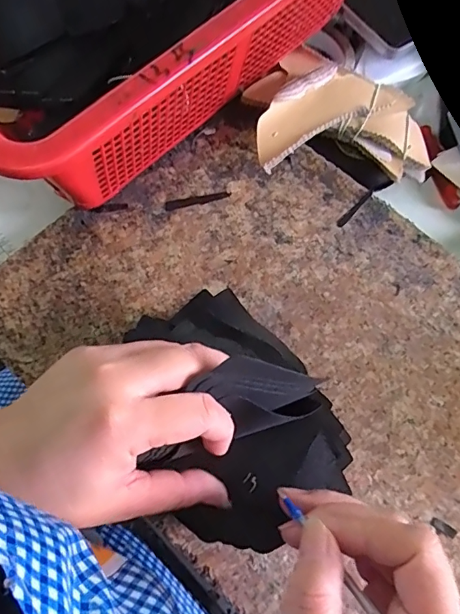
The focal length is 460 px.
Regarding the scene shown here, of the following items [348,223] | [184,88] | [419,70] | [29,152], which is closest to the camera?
[29,152]

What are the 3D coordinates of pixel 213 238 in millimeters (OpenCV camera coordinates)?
(-13, -55, 367)

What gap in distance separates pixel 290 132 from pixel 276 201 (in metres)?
0.059

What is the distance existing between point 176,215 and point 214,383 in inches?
7.40

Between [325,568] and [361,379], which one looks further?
[361,379]

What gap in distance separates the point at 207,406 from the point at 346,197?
24.0cm

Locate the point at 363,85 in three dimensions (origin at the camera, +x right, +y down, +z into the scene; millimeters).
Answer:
(113, -187, 390)

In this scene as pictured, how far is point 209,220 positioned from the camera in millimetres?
371

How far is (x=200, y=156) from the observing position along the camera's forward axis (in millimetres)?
391

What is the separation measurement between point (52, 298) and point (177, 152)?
0.523 ft

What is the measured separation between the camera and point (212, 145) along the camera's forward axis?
39.5cm

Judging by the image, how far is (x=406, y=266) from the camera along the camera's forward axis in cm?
36.1

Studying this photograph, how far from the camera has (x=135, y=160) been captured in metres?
0.351

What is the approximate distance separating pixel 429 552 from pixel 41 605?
0.135 metres

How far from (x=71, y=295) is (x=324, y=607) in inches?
10.34

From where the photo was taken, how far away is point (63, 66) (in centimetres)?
38.0

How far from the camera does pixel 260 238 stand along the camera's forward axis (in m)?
0.367

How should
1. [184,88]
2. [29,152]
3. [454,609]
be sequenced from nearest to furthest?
1. [454,609]
2. [29,152]
3. [184,88]

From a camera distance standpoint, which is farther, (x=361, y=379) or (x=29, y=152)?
(x=361, y=379)

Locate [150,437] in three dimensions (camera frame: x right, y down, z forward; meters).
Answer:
(-0.034, 0.056, 0.200)

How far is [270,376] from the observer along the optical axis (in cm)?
22.6

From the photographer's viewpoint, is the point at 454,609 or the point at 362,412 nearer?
the point at 454,609

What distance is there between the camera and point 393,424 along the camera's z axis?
0.320 metres
